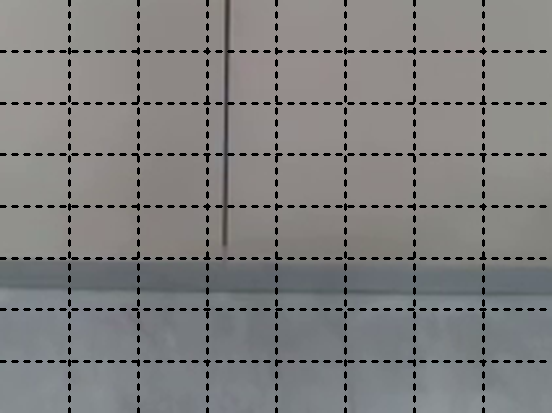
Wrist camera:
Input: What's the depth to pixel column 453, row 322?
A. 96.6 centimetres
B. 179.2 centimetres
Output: A
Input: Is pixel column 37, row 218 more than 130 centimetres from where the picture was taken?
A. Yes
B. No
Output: B
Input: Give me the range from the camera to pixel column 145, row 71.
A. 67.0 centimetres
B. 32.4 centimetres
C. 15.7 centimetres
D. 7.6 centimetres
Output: A
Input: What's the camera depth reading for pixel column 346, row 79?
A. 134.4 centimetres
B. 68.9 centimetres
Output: B
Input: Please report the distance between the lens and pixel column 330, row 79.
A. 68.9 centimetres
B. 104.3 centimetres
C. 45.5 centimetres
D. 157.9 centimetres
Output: A
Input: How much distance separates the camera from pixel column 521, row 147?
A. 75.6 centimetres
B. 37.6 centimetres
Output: A
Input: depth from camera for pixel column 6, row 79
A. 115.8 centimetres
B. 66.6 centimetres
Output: B
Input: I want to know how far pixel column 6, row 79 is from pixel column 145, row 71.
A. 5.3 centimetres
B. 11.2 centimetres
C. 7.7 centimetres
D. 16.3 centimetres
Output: B
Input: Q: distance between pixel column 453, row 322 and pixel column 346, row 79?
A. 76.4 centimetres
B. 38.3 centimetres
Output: B
